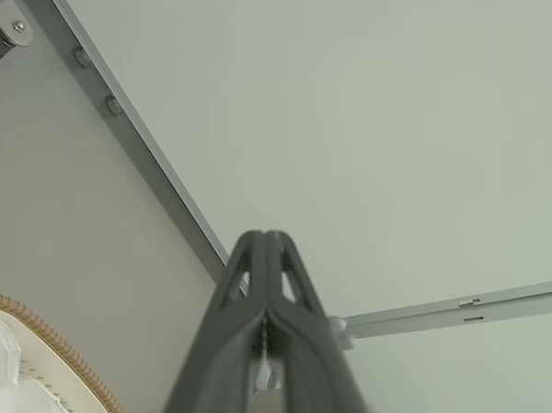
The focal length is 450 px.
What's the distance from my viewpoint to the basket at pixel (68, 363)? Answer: 15.7in.
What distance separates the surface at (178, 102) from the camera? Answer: 26.9in.
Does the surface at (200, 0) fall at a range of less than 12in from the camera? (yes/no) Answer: No.
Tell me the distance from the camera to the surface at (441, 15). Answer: 22.2in.
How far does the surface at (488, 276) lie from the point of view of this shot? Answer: 31.5in.
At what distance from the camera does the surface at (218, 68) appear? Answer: 25.4in.
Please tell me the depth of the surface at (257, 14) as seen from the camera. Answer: 23.4in.
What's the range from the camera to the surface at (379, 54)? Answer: 23.8in.
